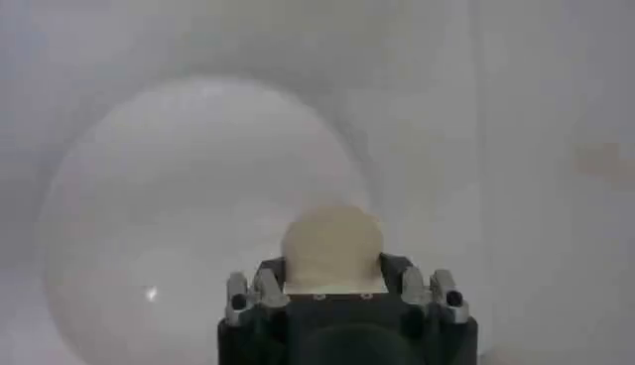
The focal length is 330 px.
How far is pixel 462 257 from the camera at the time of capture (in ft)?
1.466

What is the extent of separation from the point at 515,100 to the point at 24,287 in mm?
602

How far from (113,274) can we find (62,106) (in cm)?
16.5

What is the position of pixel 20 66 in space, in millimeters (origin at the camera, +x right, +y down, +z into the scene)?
(-271, -110, 293)

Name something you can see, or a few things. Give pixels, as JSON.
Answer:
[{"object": "baozi", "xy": [332, 246]}]

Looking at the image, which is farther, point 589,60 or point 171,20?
point 589,60

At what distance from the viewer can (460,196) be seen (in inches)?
17.67

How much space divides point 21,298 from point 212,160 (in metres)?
0.206

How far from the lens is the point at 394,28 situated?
1.399 ft

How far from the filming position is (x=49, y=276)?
0.949 ft

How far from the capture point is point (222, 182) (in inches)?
13.81

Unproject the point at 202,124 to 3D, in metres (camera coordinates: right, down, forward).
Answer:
(-0.123, -0.067, 0.339)

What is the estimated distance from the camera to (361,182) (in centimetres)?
41.0

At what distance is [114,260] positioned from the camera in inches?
12.31

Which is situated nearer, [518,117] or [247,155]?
[247,155]

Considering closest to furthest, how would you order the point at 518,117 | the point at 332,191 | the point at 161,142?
1. the point at 161,142
2. the point at 332,191
3. the point at 518,117

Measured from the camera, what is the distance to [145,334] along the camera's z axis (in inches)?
12.70

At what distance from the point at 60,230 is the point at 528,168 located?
552 millimetres
